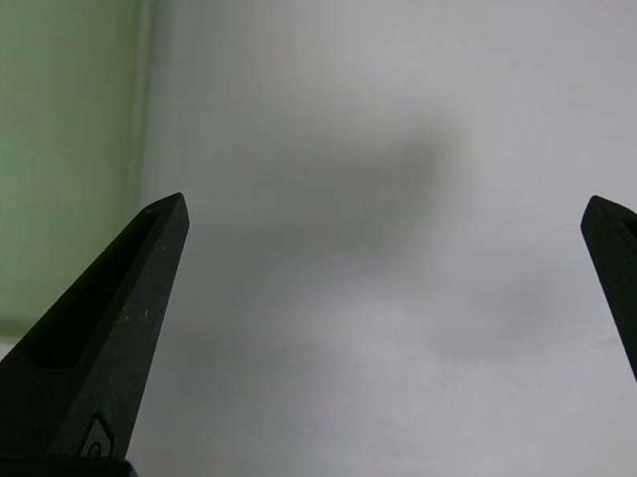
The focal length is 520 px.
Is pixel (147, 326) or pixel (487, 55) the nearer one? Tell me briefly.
Pixel (147, 326) sits closer.
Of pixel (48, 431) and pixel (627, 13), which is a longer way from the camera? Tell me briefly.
That would be pixel (627, 13).
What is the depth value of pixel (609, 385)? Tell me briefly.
Roughly 21 centimeters.
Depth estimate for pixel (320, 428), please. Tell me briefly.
About 21 centimeters from the camera.
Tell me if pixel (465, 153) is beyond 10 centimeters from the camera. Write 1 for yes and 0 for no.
1
